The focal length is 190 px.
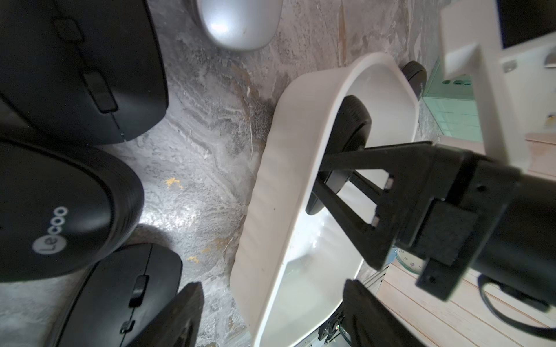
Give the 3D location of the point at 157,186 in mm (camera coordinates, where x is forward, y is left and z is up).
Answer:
(126, 75, -5)

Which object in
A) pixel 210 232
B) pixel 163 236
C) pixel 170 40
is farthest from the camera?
pixel 210 232

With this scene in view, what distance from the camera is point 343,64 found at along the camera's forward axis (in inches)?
7.70

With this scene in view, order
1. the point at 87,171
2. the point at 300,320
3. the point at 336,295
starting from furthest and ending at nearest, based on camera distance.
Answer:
1. the point at 336,295
2. the point at 300,320
3. the point at 87,171

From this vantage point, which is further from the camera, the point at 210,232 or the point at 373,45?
the point at 373,45

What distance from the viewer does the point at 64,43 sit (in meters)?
0.066

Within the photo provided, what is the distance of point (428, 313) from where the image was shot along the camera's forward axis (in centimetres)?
64.2

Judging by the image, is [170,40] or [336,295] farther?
[336,295]

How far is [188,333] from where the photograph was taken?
0.081 meters

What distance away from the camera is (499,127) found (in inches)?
3.25

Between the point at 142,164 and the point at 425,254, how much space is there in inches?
6.21

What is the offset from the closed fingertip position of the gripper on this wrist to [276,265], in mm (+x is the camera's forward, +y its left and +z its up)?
(35, -3, -4)

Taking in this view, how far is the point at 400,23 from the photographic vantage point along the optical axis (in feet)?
0.769

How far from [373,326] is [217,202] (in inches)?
4.89

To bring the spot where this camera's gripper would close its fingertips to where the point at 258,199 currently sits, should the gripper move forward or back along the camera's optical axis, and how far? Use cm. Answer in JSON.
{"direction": "forward", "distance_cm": 6.7}

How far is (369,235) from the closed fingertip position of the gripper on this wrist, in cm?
5.7

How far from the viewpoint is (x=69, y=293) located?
115 mm

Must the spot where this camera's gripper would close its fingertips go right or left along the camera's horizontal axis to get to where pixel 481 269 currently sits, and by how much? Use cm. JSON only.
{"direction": "right", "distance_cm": 9.9}

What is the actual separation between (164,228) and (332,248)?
0.690 ft

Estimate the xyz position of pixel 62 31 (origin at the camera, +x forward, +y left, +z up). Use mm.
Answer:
(65, 70, 46)

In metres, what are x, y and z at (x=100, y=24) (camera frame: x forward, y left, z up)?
(0.070, 0.062, 0.051)

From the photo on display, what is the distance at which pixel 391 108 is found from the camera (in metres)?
0.190

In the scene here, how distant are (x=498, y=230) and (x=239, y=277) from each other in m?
0.168

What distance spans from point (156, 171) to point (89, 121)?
4.5 cm

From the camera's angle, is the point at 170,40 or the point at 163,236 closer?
the point at 170,40

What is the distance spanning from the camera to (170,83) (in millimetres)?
112

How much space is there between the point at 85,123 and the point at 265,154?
10.7 cm
